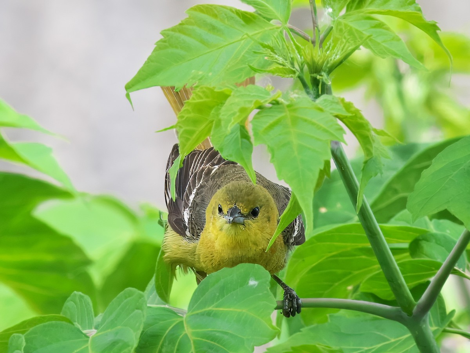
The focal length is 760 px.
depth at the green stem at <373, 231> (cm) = 26.8
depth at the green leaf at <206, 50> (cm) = 25.4
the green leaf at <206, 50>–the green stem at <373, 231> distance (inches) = 3.4
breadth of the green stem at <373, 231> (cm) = 0.5
